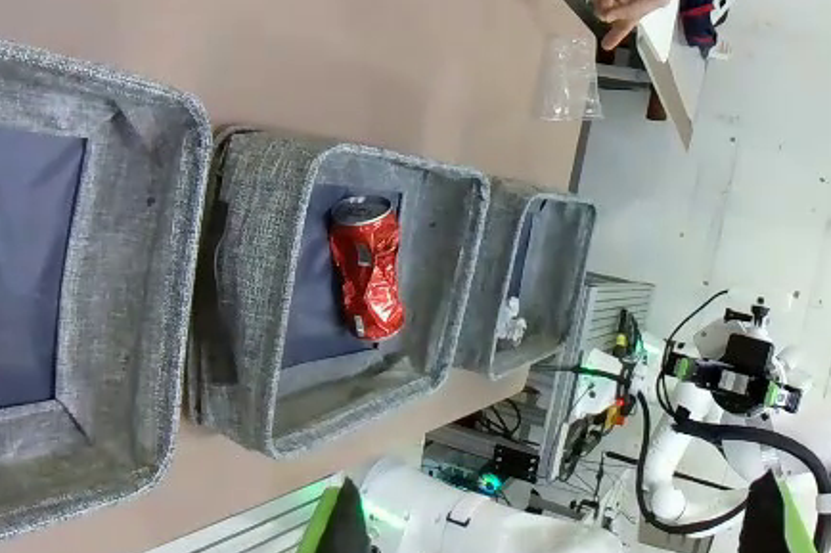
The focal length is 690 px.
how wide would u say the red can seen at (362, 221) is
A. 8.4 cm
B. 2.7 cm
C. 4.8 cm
C
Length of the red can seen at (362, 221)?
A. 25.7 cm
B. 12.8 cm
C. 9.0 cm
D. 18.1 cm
B
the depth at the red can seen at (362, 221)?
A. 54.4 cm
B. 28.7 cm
A
